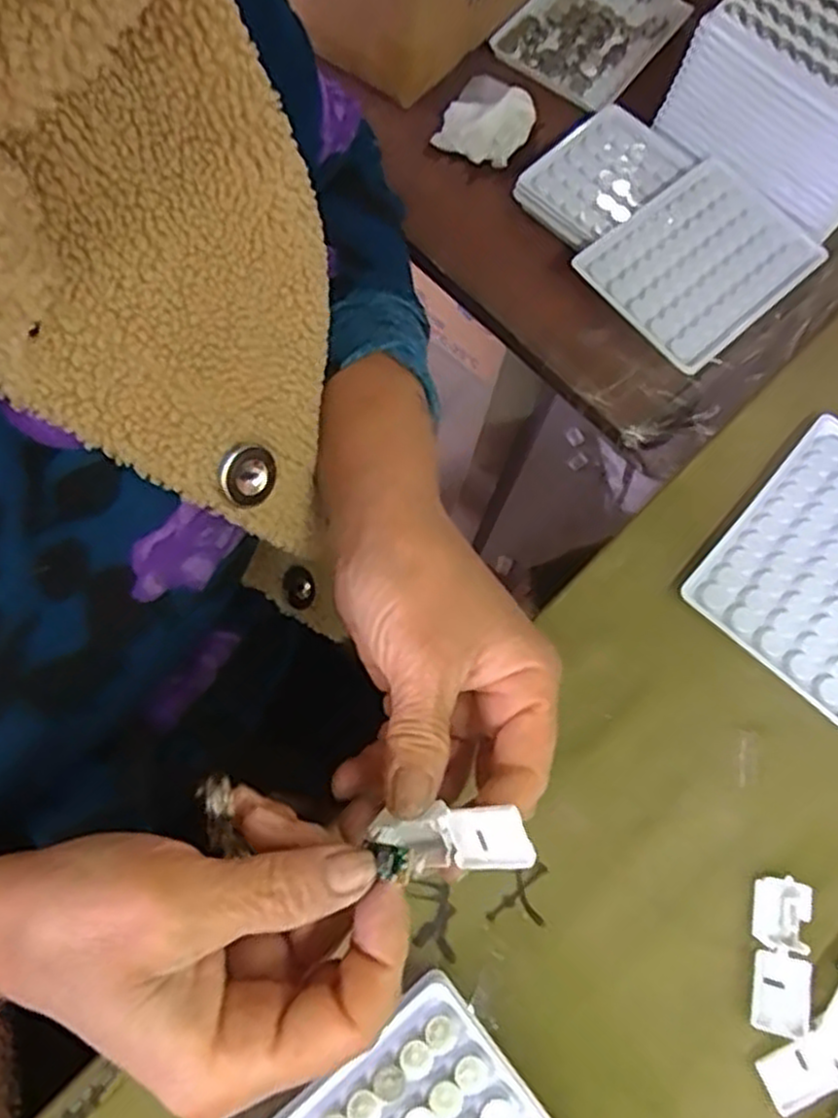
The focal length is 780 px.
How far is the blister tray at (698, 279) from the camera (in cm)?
44.8
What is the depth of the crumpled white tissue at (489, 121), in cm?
47.9
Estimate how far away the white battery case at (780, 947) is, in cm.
30.2
